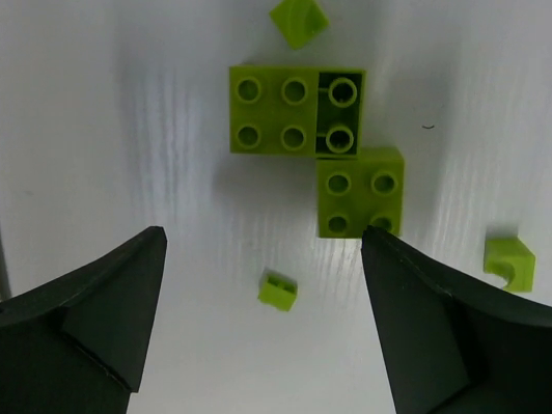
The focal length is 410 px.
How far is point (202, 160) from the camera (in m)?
0.173
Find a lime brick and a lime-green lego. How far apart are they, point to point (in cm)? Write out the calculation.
Lime brick: pixel (288, 111), depth ≈ 14.3 cm
Lime-green lego: pixel (360, 190), depth ≈ 14.8 cm
Difference in the image plane ≈ 3.8 cm
Depth difference = 14.8 − 14.3 = 0.5 cm
Total distance = √(difference in the image plane² + depth difference²) = √(3.8² + 0.5²) = 3.8 cm
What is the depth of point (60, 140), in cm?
17.9
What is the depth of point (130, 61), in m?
0.164
